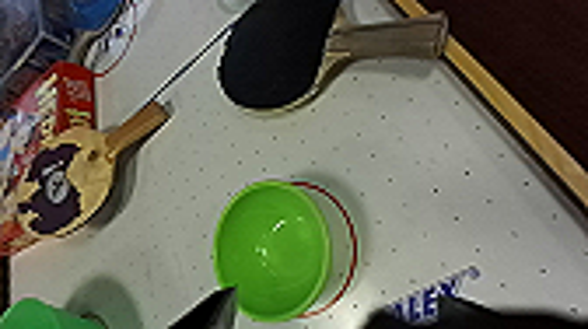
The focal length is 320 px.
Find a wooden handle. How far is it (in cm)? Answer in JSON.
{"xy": [148, 117], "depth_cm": 42.9}
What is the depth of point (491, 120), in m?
0.239
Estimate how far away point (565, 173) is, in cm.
19.5
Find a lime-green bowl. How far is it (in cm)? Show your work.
Location: (271, 243)
Edges: (215, 252), (327, 252)
Size in the image = 327 − 215 = 112 px
True size ≈ 10.1 cm
Distance = focal length × true size / size in the image = 320 × 10.1 / 112 = 28.9 cm
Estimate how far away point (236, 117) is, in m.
0.378
